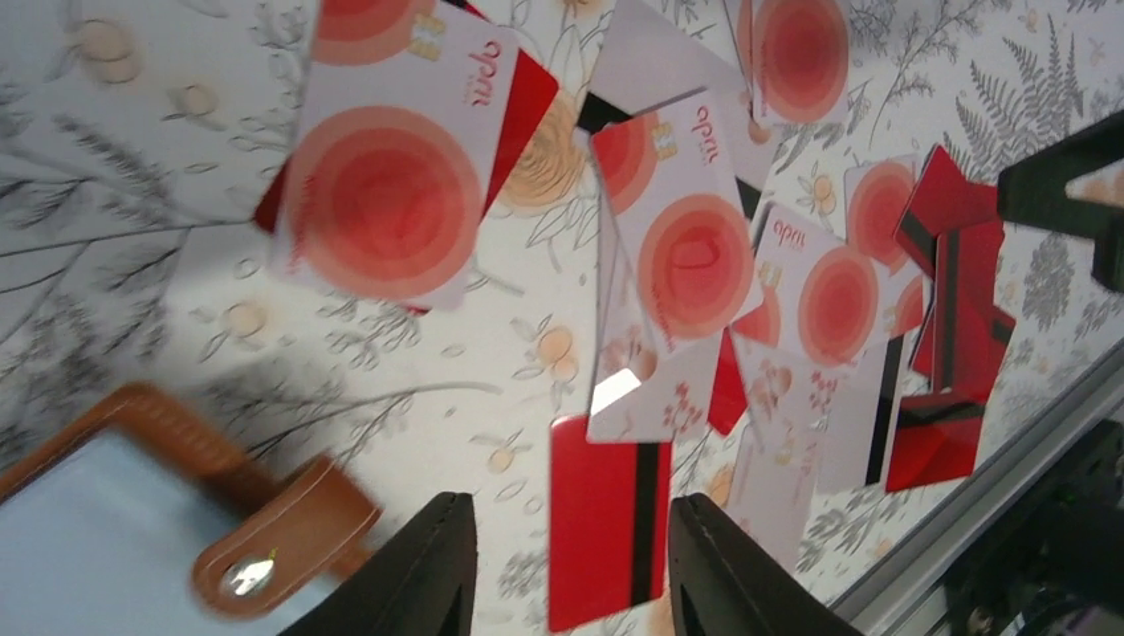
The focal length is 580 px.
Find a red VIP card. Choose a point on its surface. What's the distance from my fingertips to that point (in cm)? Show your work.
Where the fingertips would meet: pixel (575, 523), depth ≈ 9.5 cm
Red VIP card: pixel (939, 418), depth ≈ 31.2 cm
Forward = object depth − fingertip depth = 31.2 − 9.5 = 21.7 cm
Right of the fingertips ≈ 20.4 cm
Down from the fingertips ≈ 2.1 cm
Total distance = √(forward² + right² + down²) = √(21.7² + 20.4² + 2.1²) = 29.9 cm
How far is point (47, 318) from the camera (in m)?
0.13
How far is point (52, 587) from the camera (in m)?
0.12
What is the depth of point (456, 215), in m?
0.17
